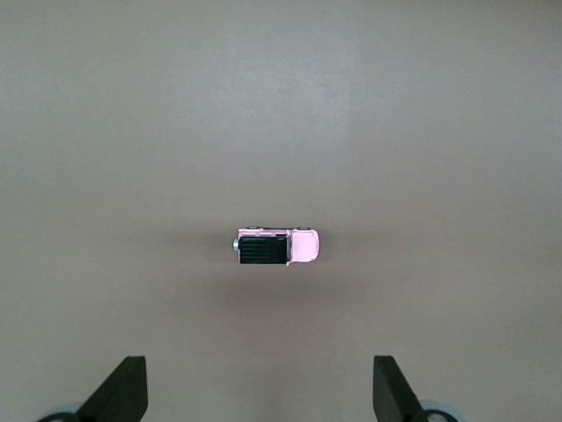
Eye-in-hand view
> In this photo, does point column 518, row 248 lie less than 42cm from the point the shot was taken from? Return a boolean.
False
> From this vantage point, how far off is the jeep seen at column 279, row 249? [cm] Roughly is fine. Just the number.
58
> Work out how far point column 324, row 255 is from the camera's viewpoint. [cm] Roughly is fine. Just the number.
62
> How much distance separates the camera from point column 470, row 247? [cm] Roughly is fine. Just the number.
62
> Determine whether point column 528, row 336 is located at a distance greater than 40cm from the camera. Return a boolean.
True
